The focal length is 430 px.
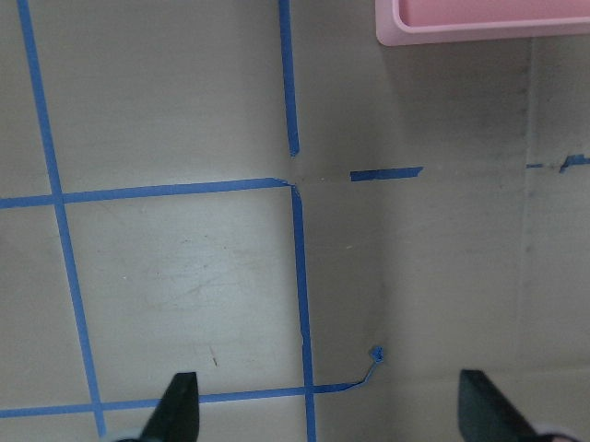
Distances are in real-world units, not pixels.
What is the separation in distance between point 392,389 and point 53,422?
39.0 cm

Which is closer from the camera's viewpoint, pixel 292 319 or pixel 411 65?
pixel 411 65

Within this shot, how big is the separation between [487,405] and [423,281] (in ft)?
1.153

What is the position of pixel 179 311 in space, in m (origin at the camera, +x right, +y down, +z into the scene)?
(-0.128, 0.096, 0.463)

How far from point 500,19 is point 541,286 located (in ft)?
0.927

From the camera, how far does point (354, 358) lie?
48.1cm

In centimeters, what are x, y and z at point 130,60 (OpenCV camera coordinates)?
(-15.9, -15.5, 40.6)

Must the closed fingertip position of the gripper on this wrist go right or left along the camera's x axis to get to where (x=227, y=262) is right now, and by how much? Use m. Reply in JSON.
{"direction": "left", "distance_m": 0.087}

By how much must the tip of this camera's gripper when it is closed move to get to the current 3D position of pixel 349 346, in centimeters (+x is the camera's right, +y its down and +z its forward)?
(4.6, 8.1, 31.8)

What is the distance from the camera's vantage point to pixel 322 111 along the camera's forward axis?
1.384ft

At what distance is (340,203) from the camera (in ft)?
1.451

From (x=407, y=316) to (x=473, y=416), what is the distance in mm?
349

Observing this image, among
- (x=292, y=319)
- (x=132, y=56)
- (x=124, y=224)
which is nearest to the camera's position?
(x=132, y=56)

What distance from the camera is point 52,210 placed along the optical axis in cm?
43.5

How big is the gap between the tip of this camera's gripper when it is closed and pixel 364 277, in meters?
0.306

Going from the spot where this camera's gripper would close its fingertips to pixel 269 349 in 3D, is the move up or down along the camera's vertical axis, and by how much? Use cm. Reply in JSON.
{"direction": "down", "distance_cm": 8.4}

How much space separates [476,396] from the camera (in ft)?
0.425

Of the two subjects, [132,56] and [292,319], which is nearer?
[132,56]

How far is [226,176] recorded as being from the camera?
433 millimetres

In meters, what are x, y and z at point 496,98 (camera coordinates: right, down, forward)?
(0.198, -0.123, 0.424)

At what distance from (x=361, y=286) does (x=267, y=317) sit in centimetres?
10.8

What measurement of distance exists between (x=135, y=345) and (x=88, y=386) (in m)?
0.076

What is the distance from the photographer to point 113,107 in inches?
16.35

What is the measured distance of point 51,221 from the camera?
0.437m

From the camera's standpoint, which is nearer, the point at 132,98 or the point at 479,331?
the point at 132,98

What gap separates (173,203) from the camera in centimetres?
43.7

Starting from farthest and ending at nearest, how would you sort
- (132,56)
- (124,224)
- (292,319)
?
(292,319) > (124,224) > (132,56)
